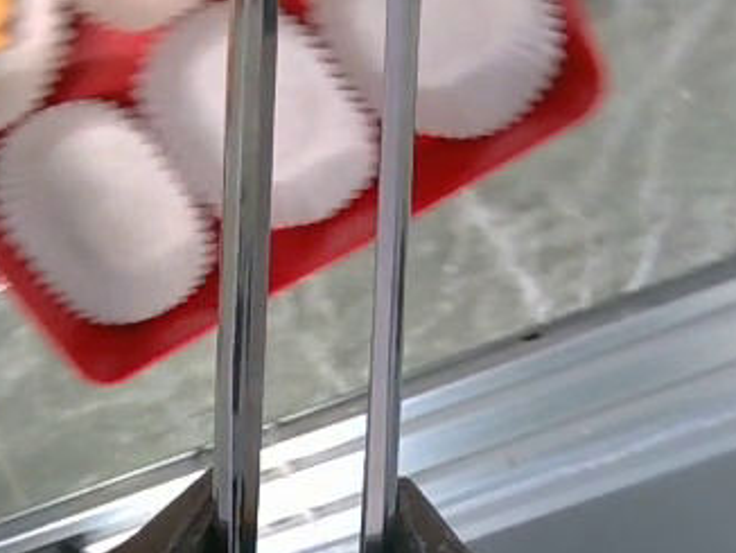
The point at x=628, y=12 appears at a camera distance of 338 mm.
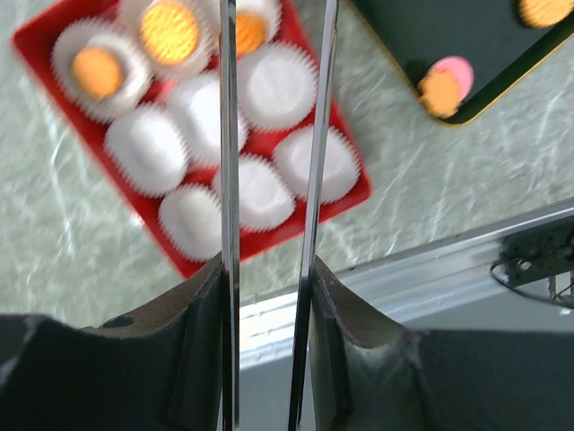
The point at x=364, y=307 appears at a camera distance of 89 mm.
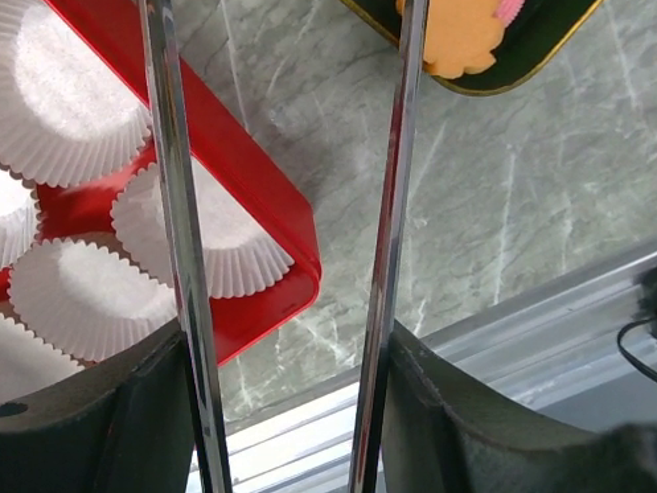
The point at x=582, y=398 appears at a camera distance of 354 mm.
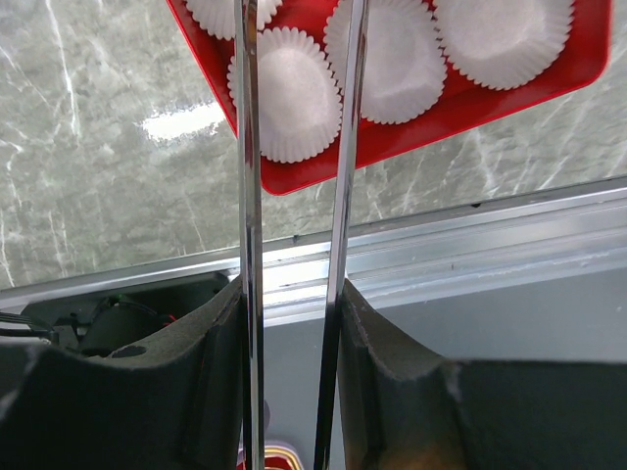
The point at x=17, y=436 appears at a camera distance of 34 mm.
